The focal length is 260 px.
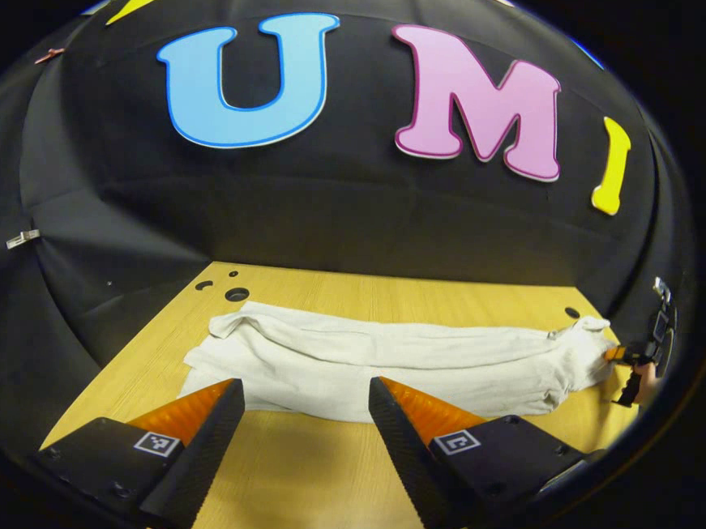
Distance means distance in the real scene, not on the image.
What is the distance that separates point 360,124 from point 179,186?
1.265ft

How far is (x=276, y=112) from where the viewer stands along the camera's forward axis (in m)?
0.336

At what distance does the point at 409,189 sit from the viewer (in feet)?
1.459

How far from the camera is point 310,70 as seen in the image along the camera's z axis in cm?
29.3

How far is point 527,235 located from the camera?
498mm

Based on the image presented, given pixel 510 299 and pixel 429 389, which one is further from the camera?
pixel 510 299

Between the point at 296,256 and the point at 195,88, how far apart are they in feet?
1.498

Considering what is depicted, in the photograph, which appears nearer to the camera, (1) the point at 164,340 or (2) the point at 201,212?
(1) the point at 164,340

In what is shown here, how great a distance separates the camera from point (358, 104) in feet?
1.108

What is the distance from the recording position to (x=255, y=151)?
1.274 ft

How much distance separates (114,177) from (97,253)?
0.240 metres

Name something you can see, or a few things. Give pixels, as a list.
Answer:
- wooden desk (305, 472)

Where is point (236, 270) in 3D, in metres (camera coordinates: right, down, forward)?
(-0.296, 0.016, 0.613)

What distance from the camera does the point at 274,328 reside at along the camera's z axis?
367 millimetres

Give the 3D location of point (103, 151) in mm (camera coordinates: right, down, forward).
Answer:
(-546, -306, 324)

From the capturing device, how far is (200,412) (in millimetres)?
89

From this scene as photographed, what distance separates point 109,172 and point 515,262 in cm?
101.3
